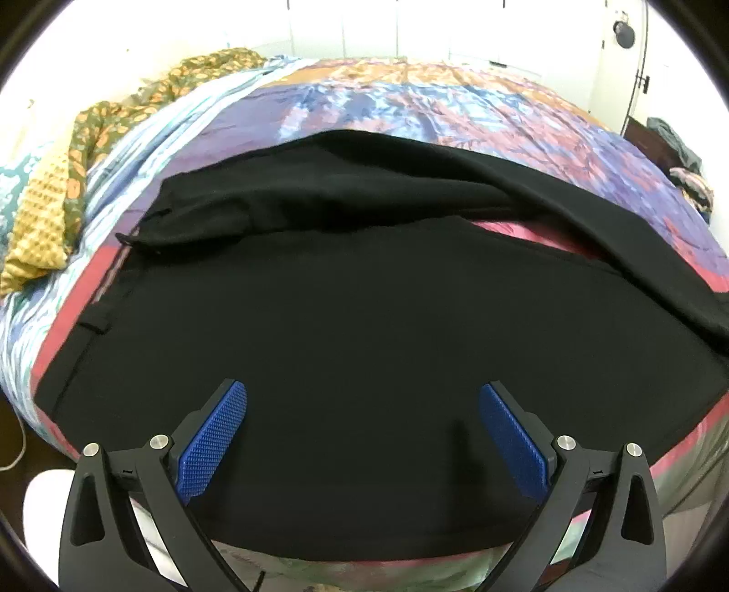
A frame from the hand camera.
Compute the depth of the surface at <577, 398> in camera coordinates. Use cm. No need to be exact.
12 cm.
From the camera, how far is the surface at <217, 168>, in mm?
309 mm.
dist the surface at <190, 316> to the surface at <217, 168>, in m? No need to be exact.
0.25 m.
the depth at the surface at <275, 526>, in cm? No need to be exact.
9 cm.
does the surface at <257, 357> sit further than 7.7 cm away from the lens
Yes.
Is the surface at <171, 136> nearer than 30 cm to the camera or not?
No.
